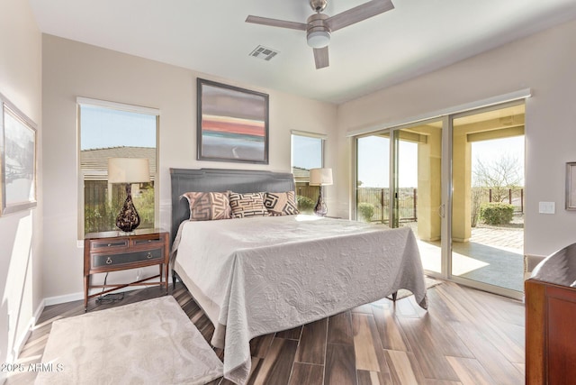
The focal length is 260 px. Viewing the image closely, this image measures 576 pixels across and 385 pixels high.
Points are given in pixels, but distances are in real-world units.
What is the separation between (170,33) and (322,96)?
2.65 metres

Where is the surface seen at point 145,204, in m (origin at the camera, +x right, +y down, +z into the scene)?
(-1.81, 0.15, 3.33)

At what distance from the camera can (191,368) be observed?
1.74 metres

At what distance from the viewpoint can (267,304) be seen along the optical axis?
1.80 metres

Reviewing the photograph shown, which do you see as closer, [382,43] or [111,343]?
[111,343]

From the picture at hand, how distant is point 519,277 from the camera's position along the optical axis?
2.98 m

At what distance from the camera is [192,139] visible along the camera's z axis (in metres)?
3.63

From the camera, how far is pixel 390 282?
2514mm

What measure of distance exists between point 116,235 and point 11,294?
36.2 inches

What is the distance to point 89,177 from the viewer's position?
118 inches

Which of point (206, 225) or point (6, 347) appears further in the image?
point (206, 225)

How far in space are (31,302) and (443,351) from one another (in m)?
3.43

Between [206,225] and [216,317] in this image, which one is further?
[206,225]

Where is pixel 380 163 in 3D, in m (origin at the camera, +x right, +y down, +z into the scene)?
(1.59, -0.50, 4.55)

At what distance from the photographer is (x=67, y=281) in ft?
9.39

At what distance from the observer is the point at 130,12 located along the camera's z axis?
7.97 feet

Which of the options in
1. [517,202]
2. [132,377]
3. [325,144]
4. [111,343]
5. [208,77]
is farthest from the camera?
[325,144]

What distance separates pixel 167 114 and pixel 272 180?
5.70 feet

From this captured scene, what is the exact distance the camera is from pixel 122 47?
120 inches

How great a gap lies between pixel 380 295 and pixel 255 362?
1.27 m

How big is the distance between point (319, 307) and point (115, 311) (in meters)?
1.99

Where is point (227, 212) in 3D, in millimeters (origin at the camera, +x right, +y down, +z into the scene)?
(-773, 252, 3352)

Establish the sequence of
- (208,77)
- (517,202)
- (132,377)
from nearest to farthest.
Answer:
(132,377) < (517,202) < (208,77)
